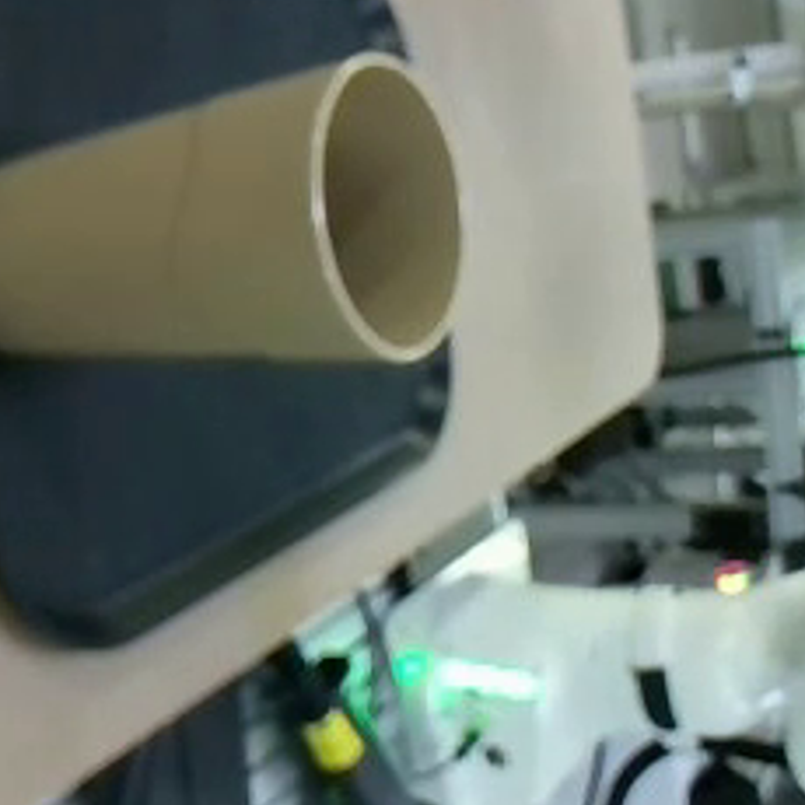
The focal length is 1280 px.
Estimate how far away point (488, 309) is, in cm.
76.7
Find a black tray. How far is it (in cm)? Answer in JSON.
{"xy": [134, 484], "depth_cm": 48.7}
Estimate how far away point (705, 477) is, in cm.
280.3
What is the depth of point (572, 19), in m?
0.912
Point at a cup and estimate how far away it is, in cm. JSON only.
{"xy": [267, 222], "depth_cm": 32.4}
